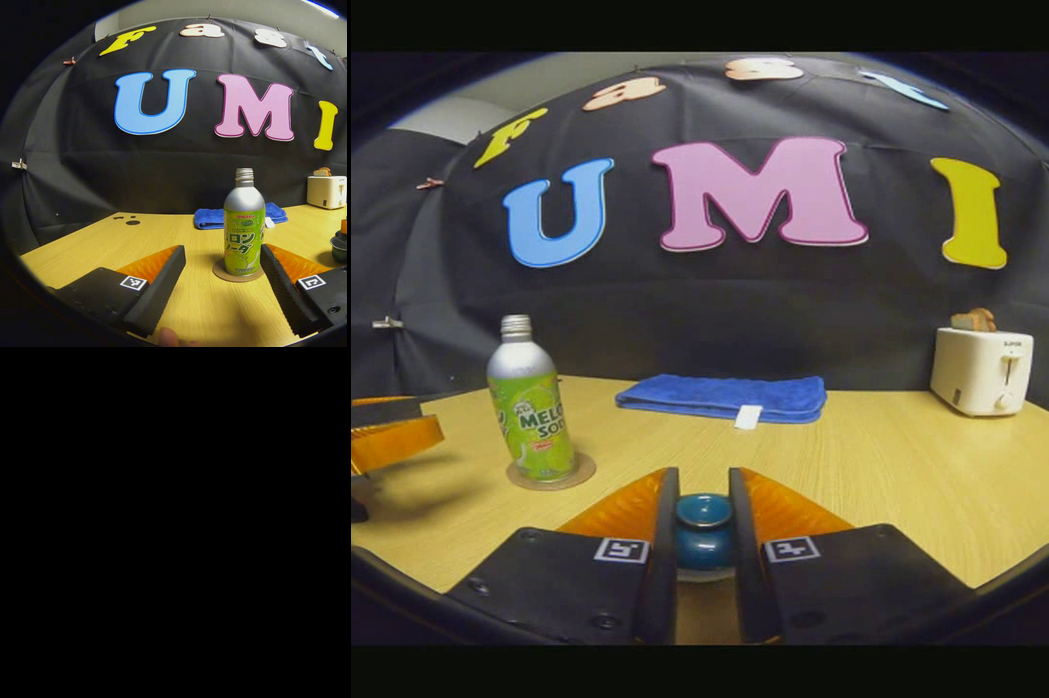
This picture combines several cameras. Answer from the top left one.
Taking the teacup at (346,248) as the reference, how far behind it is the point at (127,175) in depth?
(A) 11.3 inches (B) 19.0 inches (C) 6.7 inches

(B)

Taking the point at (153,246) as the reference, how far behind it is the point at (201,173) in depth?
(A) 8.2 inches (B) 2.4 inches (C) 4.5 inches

(A)

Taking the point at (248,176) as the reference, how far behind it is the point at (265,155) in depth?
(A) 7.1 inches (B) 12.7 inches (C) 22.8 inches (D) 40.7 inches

(B)

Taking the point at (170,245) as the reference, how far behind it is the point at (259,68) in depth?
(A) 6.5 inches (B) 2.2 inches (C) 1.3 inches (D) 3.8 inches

(D)

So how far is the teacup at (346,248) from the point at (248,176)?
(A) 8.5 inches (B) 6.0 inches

(A)

